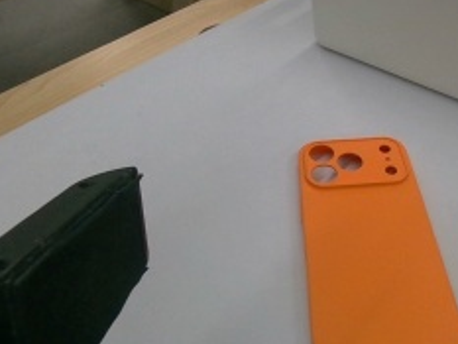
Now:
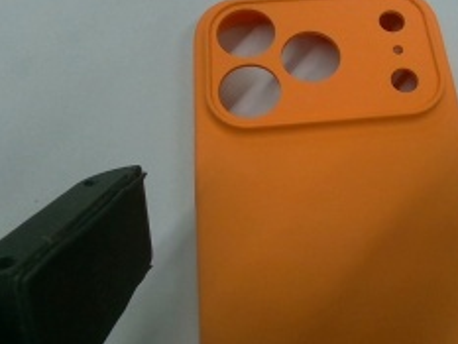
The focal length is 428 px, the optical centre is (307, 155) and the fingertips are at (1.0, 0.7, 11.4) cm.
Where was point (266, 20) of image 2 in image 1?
[329, 149]
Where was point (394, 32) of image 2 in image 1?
[385, 152]
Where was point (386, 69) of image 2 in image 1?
[383, 166]
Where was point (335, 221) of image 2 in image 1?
[364, 222]
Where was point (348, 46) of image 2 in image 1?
[366, 157]
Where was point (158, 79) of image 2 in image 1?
[280, 174]
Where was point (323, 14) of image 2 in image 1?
[354, 146]
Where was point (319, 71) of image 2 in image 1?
[354, 168]
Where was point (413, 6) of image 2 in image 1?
[394, 143]
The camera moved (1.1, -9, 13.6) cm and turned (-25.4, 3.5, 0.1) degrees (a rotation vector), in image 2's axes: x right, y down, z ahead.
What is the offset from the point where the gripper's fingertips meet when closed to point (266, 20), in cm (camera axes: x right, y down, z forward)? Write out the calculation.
In image 1: (329, 149)
Lens distortion: small
Corrected for the turn = (329, 149) rotated by (25.4, -3.5, -0.1) degrees = (303, -56)
Disparity in y = -56 - 20 = -76 px
Pixels from centre = -56 - 155 = -211 px
Depth = (focal length * move down - pixels from centre * move ahead) / disparity = (428 * (-9) - (-211) * 13.6) / (-76) = (-3852 - (-2869.6)) / (-76) = -982.4 / (-76) = 12.9 cm
Right of the camera = (x - centre x) * depth / focal length = (266 - 307) * 12.9 / 428 = -1.2 cm
Down from the camera = (y - centre y) * depth / focal length = (20 - 155) * 12.9 / 428 = -4.1 cm
Offset = (right, down, depth) - fingertips = (-1.2, -4.1, 12.9) - (1.0, 0.7, 11.4) = (-2.2, -4.8, 1.5) cm
If I closed now, would that point be between the fingertips? no
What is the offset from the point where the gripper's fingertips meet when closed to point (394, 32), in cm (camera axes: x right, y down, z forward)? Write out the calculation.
In image 1: (385, 152)
Lens distortion: small
Corrected for the turn = (385, 152) rotated by (25.4, -3.5, -0.1) degrees = (365, -51)
Disparity in y = -51 - 32 = -83 px
Pixels from centre = -51 - 155 = -206 px
Depth = (focal length * move down - pixels from centre * move ahead) / disparity = (428 * (-9) - (-206) * 13.6) / (-83) = (-3852 - (-2801.6)) / (-83) = -1050.4 / (-83) = 12.7 cm
Right of the camera = (x - centre x) * depth / focal length = (394 - 307) * 12.7 / 428 = 2.6 cm
Down from the camera = (y - centre y) * depth / focal length = (32 - 155) * 12.7 / 428 = -3.6 cm
Offset = (right, down, depth) - fingertips = (2.6, -3.6, 12.7) - (1.0, 0.7, 11.4) = (1.6, -4.3, 1.3) cm
If I closed now, would that point be between the fingertips? no
